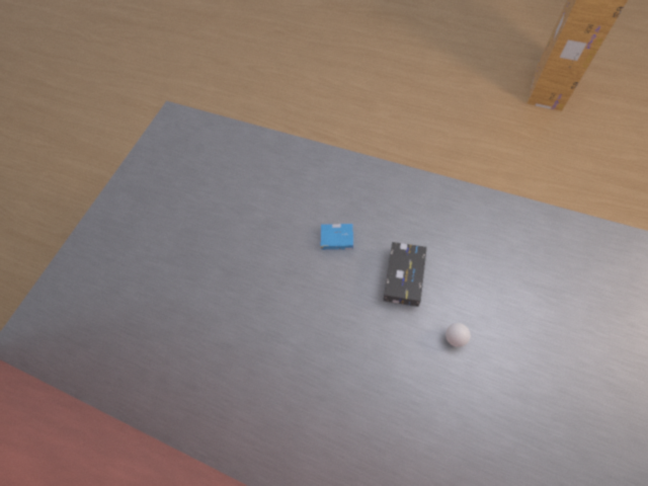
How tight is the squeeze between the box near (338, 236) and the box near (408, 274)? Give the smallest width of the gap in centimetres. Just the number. 9.0
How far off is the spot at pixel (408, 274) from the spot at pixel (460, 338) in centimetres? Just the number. 17.2
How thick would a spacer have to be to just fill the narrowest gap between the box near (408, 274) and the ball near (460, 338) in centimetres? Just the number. 7.6
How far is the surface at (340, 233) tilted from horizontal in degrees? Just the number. 0
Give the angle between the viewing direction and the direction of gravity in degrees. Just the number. 26
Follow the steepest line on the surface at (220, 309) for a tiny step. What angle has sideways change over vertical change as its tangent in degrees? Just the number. 90
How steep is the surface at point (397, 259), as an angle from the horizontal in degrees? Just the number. 0
